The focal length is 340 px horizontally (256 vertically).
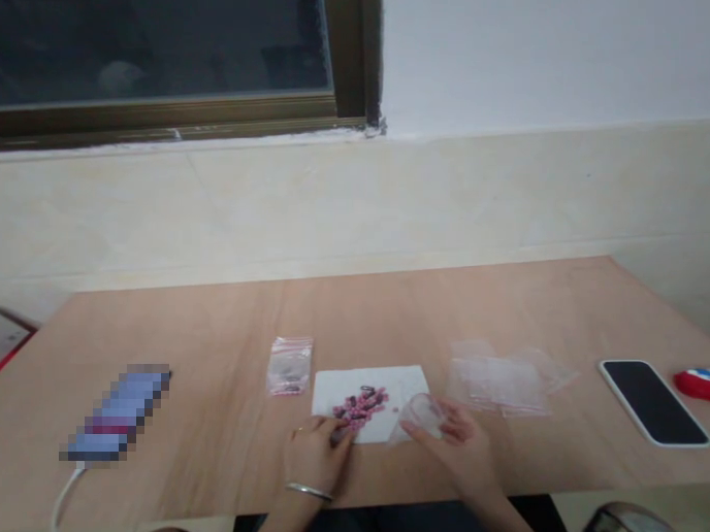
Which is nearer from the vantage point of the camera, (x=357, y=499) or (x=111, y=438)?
(x=357, y=499)

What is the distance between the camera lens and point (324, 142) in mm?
529

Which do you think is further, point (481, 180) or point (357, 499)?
point (481, 180)

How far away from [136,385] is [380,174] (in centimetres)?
58.7

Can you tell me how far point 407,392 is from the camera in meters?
0.50

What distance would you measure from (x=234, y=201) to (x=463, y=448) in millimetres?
566

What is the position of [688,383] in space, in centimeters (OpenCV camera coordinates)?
(47.2, 22.1, 45.7)

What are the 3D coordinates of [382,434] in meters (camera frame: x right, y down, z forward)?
(0.039, 0.305, 0.444)

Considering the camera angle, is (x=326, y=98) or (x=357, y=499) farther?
(x=326, y=98)

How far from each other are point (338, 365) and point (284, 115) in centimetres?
51.8

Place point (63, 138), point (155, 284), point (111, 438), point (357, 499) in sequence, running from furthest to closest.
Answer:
point (155, 284) > point (63, 138) > point (111, 438) > point (357, 499)

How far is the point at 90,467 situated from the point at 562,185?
0.92m

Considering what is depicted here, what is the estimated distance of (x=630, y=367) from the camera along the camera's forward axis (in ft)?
1.62

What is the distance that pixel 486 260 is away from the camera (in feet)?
2.39

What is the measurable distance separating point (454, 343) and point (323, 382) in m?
0.23

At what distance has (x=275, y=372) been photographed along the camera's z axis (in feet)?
1.77

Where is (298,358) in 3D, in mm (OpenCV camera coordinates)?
(-95, 208, 561)

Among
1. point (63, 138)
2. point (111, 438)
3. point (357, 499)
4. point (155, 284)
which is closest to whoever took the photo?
point (357, 499)

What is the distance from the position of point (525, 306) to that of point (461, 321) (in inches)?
5.40

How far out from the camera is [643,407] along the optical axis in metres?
0.44

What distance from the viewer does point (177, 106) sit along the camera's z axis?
489mm

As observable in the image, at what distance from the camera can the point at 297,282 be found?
0.77 m

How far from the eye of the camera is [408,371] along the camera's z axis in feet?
1.74
